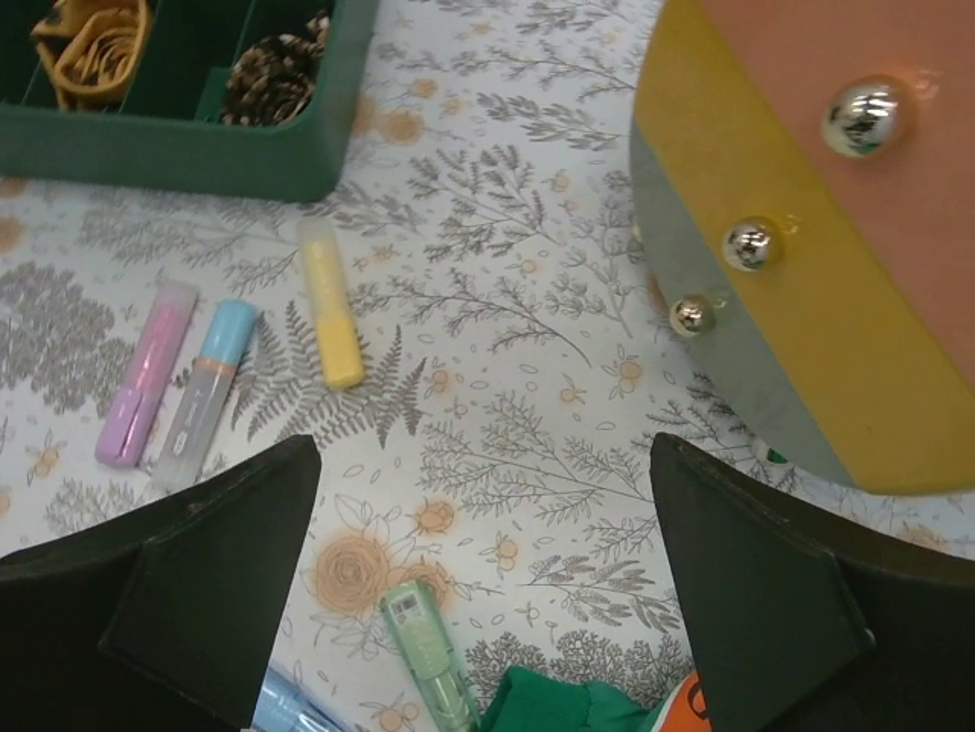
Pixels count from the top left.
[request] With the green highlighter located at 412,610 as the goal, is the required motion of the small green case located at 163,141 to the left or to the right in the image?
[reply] right
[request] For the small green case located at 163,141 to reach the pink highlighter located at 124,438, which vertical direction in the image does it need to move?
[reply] down
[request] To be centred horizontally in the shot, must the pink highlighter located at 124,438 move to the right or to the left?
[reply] right
